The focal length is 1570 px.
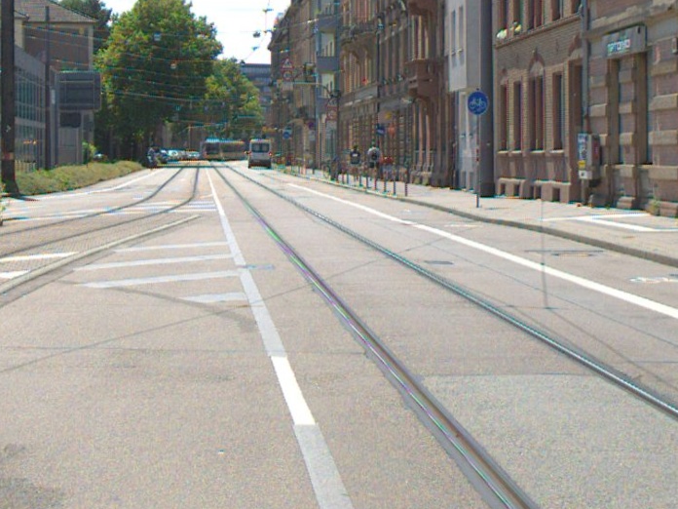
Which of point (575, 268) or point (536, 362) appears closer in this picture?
point (536, 362)

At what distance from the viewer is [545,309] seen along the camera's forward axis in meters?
15.5

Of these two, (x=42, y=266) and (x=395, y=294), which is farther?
(x=42, y=266)

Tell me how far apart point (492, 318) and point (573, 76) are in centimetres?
2700

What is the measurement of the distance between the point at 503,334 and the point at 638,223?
52.6ft

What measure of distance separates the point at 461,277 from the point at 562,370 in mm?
8158

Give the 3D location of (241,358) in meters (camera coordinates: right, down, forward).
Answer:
(-0.72, 0.72, 11.60)

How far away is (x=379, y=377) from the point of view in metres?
10.8

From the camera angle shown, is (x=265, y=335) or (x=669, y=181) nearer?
(x=265, y=335)

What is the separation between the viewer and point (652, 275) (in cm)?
1989

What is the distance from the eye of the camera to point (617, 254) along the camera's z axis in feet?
79.7

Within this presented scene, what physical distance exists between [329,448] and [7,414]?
2.16m

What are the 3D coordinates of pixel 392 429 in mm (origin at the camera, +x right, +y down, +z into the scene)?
(291, 917, 8817)

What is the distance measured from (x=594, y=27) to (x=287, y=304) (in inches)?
918

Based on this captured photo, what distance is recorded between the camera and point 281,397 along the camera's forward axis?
9.91m

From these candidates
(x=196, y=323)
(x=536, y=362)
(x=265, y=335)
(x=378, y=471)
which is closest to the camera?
(x=378, y=471)

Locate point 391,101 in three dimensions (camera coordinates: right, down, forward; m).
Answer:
(2.58, -7.23, 78.16)

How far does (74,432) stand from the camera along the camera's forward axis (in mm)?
8589

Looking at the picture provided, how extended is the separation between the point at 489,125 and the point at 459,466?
40891 mm

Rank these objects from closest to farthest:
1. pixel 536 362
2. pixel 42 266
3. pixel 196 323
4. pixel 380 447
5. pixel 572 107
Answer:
pixel 380 447 → pixel 536 362 → pixel 196 323 → pixel 42 266 → pixel 572 107

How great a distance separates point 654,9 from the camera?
105 ft

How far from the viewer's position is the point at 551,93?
42.7 m

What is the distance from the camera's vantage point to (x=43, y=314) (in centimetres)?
1449
